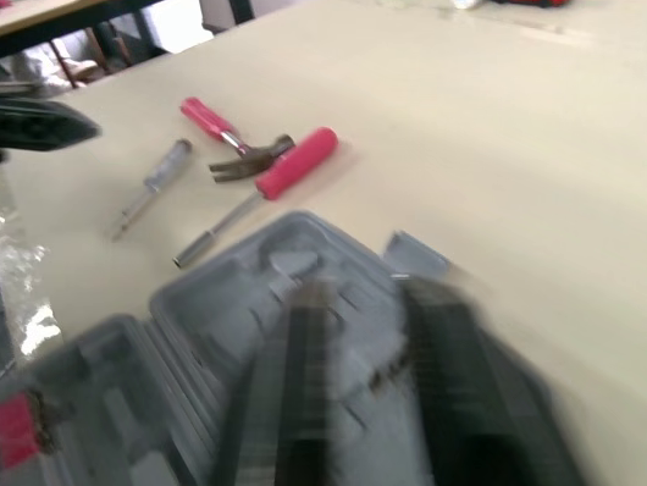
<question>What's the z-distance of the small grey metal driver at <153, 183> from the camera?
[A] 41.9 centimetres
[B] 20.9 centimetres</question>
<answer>[A] 41.9 centimetres</answer>
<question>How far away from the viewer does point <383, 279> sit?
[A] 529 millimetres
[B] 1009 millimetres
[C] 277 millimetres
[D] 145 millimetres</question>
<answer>[C] 277 millimetres</answer>
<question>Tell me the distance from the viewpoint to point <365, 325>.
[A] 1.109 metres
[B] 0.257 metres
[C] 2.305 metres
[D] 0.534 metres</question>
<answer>[B] 0.257 metres</answer>
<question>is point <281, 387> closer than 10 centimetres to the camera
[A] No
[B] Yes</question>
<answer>[B] Yes</answer>
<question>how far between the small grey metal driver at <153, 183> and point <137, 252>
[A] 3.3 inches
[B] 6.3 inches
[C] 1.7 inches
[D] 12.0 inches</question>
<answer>[A] 3.3 inches</answer>
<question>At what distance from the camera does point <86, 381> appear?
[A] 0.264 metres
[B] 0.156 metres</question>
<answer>[A] 0.264 metres</answer>
